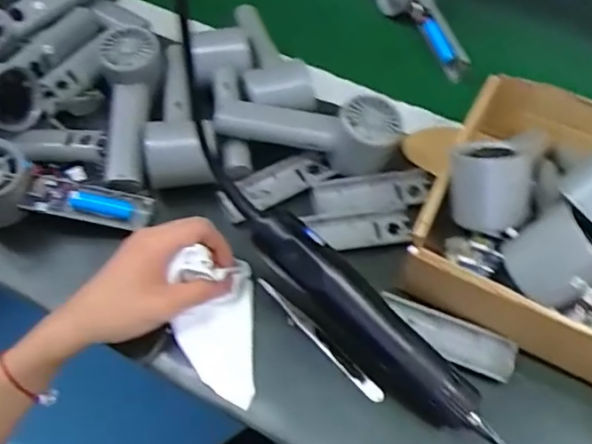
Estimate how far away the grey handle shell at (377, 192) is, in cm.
51.7
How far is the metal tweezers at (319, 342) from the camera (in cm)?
45.3
